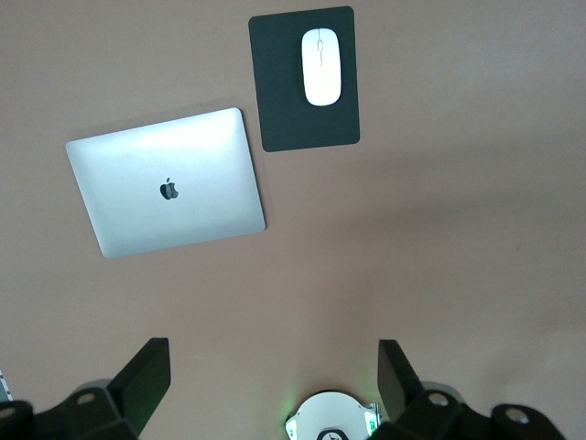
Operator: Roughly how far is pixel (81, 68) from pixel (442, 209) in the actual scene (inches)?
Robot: approx 25.5 inches
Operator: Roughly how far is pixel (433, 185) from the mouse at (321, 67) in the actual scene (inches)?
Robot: approx 10.8 inches
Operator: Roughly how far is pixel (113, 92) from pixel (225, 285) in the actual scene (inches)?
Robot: approx 15.0 inches
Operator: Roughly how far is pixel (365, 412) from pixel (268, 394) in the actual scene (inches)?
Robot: approx 8.0 inches
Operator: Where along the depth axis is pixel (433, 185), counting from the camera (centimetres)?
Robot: Its depth is about 61.4 centimetres.
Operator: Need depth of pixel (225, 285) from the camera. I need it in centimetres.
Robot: Looks like 66.2 centimetres.
